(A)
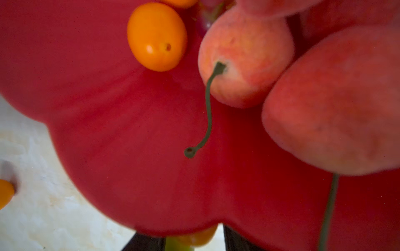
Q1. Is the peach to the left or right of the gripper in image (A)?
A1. Right.

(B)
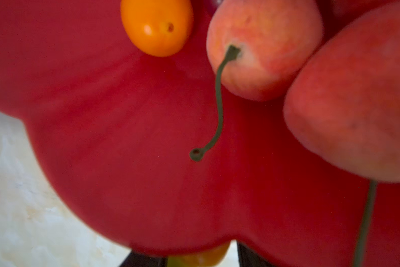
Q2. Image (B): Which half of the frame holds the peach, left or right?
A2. Right.

